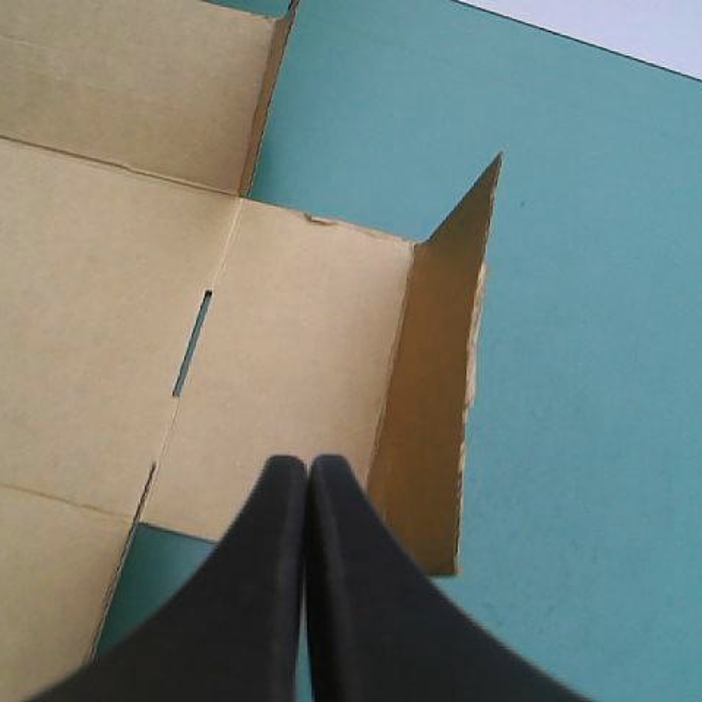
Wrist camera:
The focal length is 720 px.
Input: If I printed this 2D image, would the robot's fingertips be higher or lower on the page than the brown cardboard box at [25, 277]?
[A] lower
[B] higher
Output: A
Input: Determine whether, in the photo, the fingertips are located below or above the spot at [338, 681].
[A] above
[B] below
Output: A
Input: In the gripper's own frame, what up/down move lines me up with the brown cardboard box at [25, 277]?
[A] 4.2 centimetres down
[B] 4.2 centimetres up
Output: A
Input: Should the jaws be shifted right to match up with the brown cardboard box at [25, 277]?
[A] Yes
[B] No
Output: B
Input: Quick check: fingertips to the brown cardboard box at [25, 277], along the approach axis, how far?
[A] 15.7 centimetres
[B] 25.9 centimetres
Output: B
